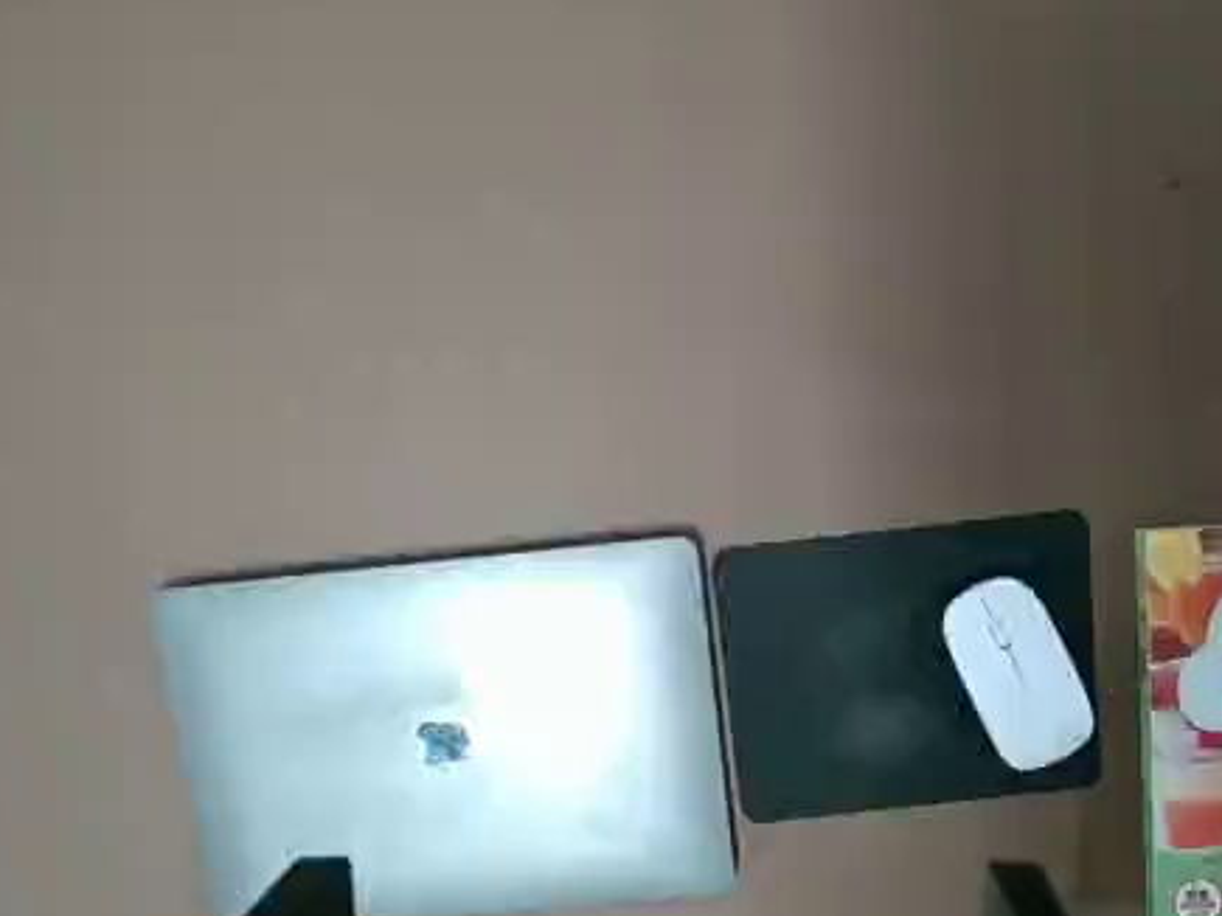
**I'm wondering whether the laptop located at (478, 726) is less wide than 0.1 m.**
No

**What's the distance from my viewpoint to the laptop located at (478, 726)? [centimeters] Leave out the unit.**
61.3

